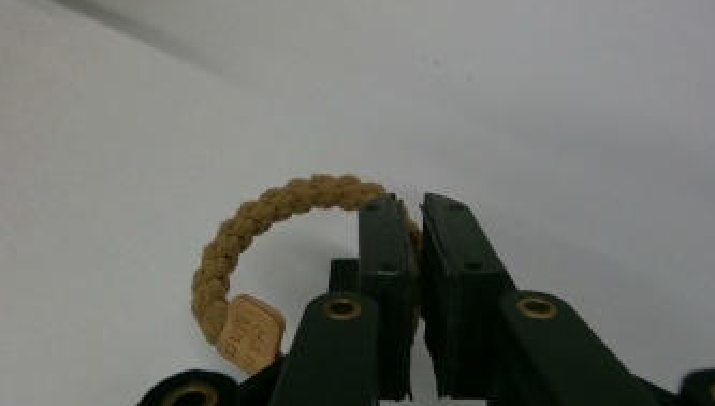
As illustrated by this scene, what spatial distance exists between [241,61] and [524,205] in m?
0.13

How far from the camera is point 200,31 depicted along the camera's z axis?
8.46 inches

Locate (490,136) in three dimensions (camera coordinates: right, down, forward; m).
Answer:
(0.048, -0.024, 0.166)

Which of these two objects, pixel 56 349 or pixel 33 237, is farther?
pixel 33 237

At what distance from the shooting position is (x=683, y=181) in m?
0.15

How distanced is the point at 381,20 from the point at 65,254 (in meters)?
0.15

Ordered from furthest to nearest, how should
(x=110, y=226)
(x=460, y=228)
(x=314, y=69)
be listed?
(x=314, y=69)
(x=110, y=226)
(x=460, y=228)

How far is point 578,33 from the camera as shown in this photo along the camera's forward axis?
0.619 feet

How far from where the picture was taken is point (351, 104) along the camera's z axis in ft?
0.59

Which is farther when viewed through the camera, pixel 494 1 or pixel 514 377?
pixel 494 1

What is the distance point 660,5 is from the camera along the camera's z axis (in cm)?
19.3

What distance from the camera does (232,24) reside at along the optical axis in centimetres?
21.5

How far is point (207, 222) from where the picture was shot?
160 mm

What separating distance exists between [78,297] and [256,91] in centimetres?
9.8

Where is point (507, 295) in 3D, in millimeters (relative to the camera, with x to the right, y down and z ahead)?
(24, 14, 72)

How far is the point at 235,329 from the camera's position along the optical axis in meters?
0.09

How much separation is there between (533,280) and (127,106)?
0.17m
